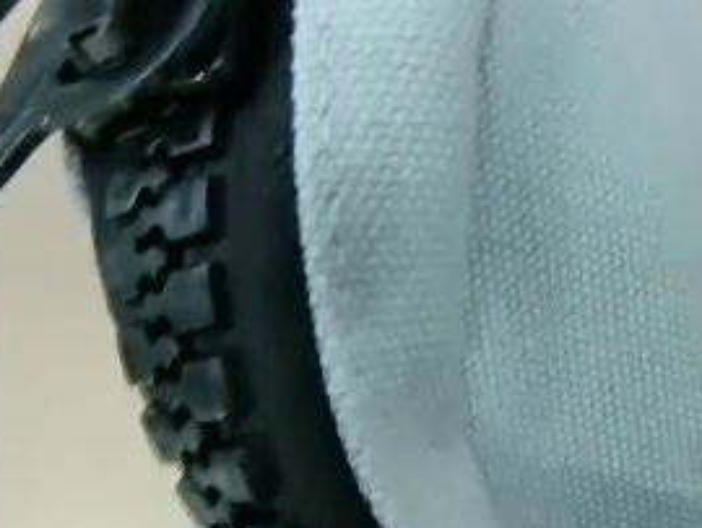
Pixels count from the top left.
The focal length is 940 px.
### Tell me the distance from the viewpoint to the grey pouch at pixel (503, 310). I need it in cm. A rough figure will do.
Approximately 9 cm.

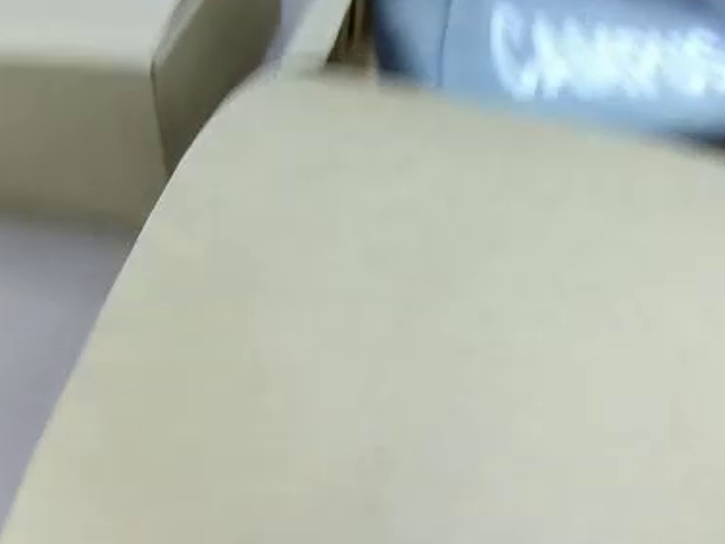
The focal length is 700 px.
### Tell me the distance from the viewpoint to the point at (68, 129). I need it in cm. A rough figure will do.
Approximately 25 cm.

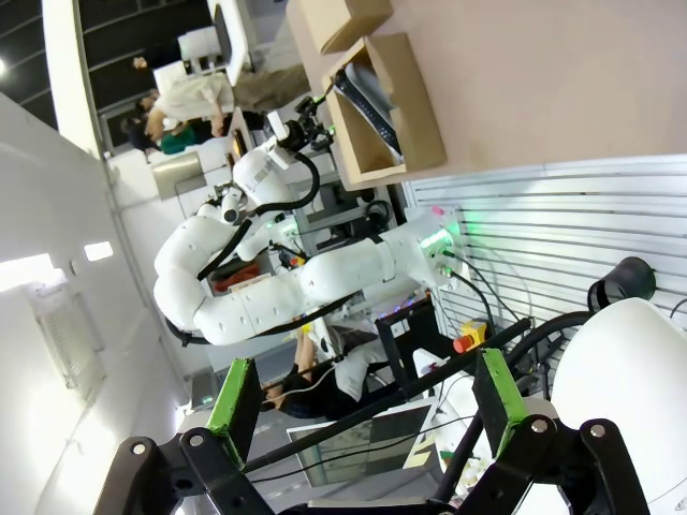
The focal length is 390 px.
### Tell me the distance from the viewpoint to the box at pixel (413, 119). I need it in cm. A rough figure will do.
Approximately 62 cm.

